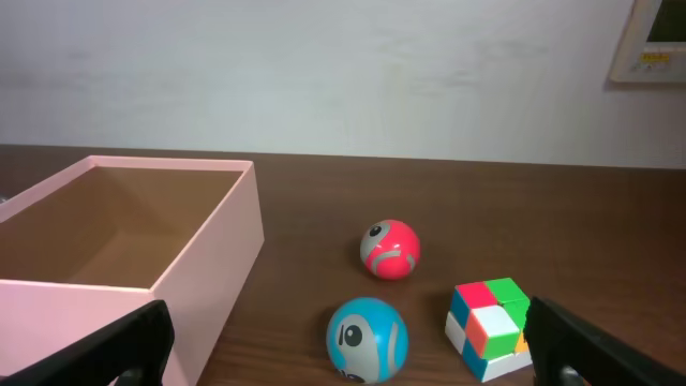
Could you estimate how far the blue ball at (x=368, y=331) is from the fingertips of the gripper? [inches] Looks like 6.0 in.
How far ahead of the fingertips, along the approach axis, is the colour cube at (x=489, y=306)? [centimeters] Close to 12.9 cm.
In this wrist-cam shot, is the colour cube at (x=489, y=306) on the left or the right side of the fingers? Right for the colour cube at (x=489, y=306).
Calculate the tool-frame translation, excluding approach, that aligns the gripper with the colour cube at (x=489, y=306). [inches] Move the gripper 4.4 in right and 4.5 in down.
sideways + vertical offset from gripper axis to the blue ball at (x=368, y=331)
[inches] To center the blue ball at (x=368, y=331) on the tool axis, the gripper moves 0.7 in right and 4.4 in down.
